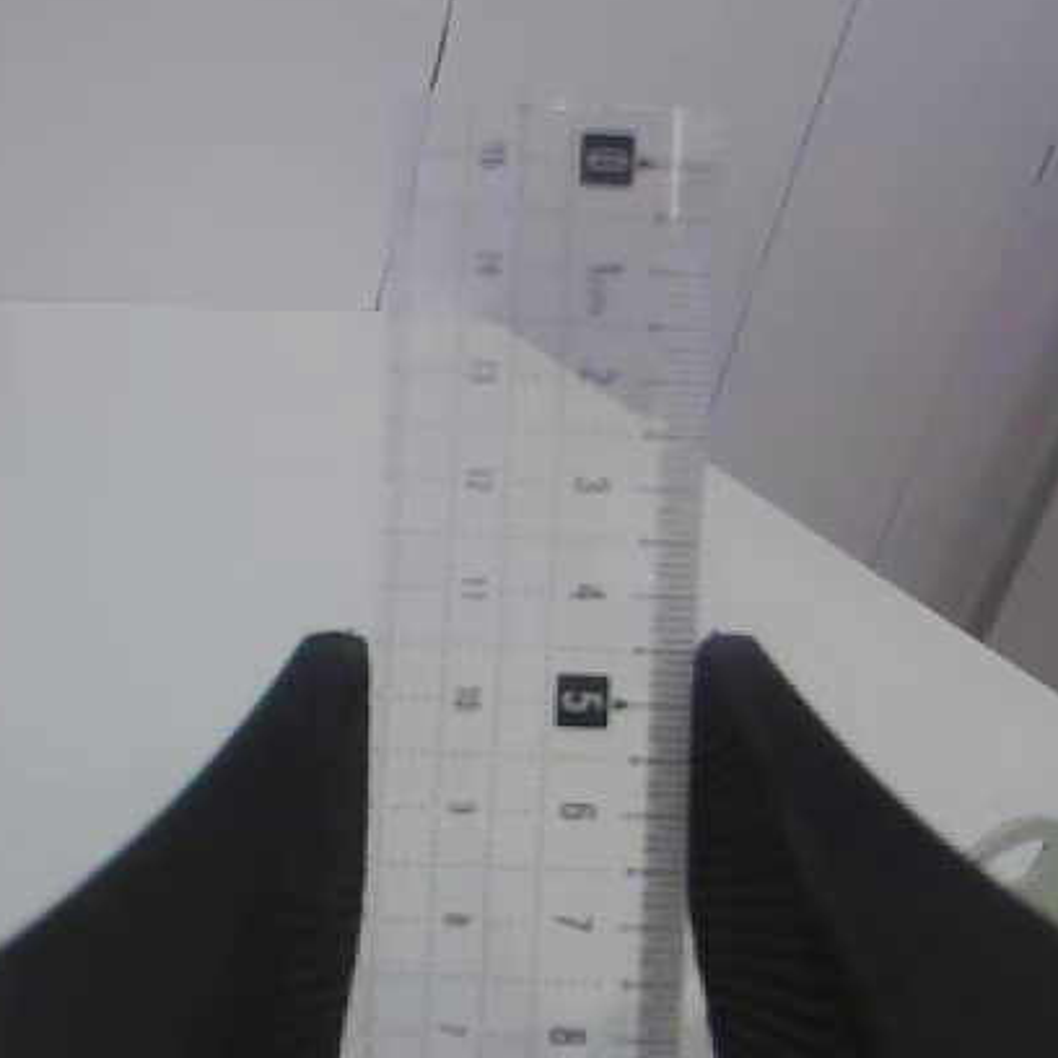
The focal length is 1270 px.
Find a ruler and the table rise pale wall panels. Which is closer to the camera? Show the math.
Ruler: pixel (543, 592), depth ≈ 11.7 cm
Table rise pale wall panels: pixel (63, 45), depth ≈ 72.0 cm
Comparison: 11.7 < 72.0
Closer to the camera: ruler
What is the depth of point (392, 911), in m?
0.119
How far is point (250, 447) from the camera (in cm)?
66.4
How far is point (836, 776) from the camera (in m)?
0.092
